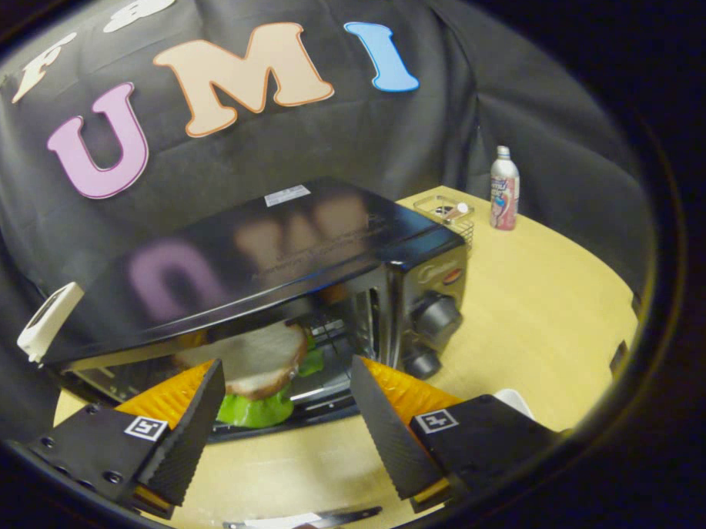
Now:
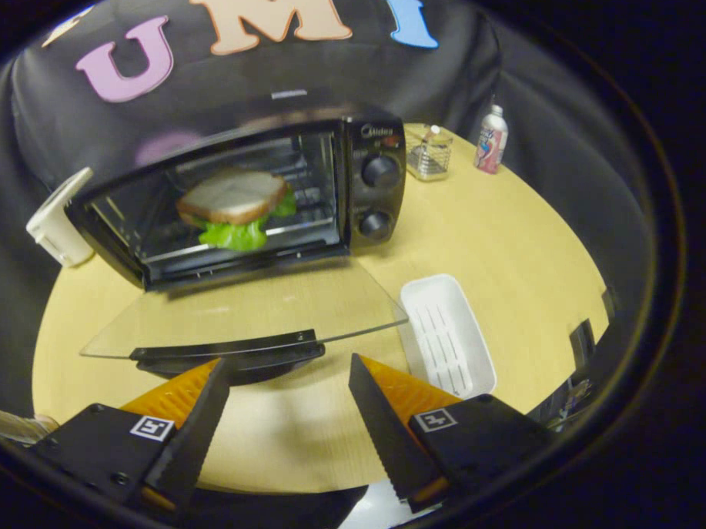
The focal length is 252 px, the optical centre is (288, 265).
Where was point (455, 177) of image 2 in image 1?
[477, 248]
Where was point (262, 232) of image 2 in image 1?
[286, 401]
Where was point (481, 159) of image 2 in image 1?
[498, 217]
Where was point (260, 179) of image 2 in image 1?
[271, 326]
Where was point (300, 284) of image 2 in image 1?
[339, 434]
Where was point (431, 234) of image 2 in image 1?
[474, 337]
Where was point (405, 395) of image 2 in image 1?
on the gripper
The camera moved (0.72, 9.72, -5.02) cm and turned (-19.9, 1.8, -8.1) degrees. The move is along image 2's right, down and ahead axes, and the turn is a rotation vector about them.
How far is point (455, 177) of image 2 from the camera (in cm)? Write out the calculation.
Same point in image 1: (477, 248)
Lens distortion: too large to triangulate
Depth by eye: about 41.1 cm
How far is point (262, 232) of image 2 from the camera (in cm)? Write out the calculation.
Same point in image 1: (286, 401)
Lens distortion: too large to triangulate
Depth by eye: about 25.9 cm
